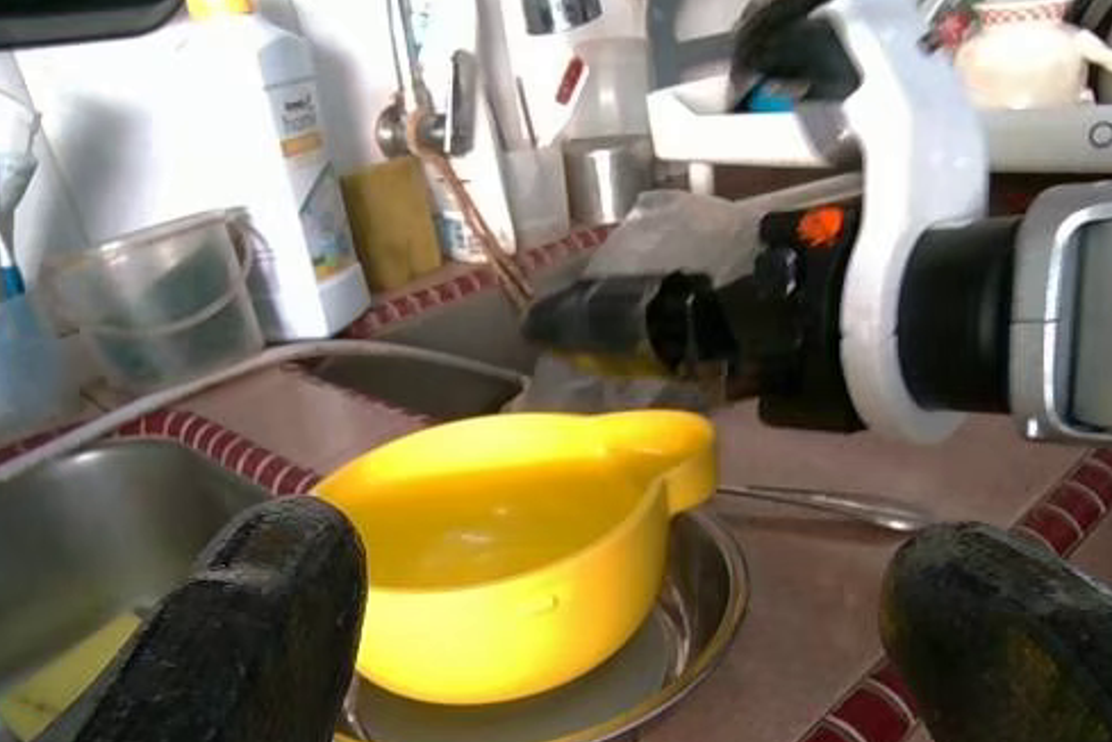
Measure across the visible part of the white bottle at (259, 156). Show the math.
Actual size ≈ 8.7 cm
Endpoints: (193, 172), (324, 141)
Size in the image = √((324 − 193)² + (172 − 141)²) = 135 px
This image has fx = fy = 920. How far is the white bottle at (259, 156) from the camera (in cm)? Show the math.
Distance from the camera = focal length × actual size / size in the image = 920 × 8.7 / 135 = 59.3 cm
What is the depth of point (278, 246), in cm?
60.1
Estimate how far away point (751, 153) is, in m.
0.76
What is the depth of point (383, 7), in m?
0.70
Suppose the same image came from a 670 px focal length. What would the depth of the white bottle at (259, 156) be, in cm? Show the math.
Distance from the camera = focal length × actual size / size in the image = 670 × 8.7 / 135 = 43.2 cm
